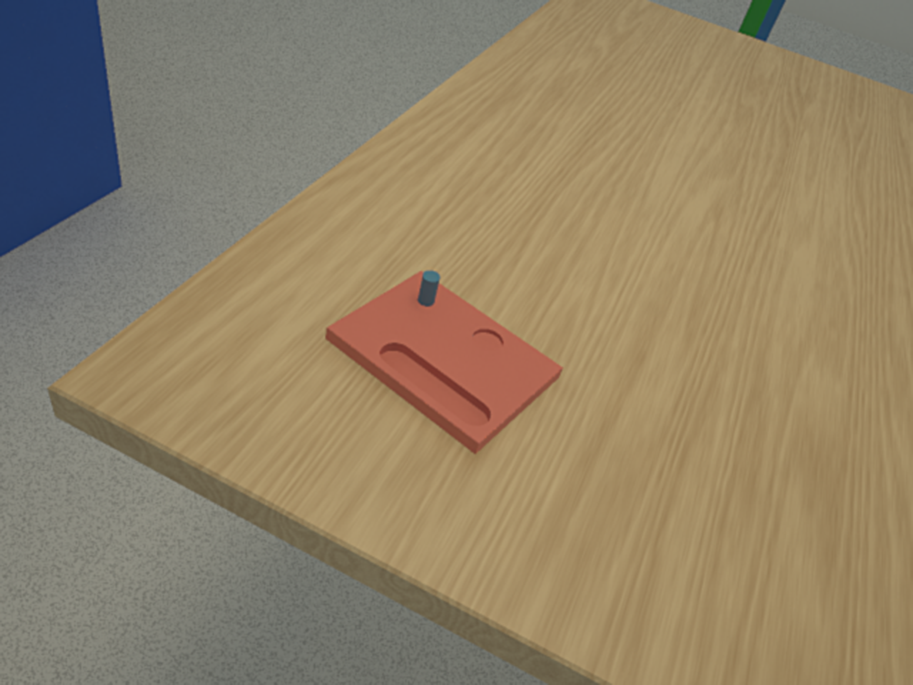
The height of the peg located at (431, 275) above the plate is 2 centimetres.
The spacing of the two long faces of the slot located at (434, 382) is 2 centimetres.
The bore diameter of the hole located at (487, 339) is 2 centimetres.
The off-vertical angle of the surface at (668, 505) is 90 degrees.
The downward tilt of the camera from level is 43 degrees.
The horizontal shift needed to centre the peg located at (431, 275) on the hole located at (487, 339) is 5 centimetres.
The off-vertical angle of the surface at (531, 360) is 90 degrees.
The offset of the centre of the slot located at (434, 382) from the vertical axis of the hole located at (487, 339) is 6 centimetres.
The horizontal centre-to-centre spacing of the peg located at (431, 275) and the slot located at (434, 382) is 8 centimetres.
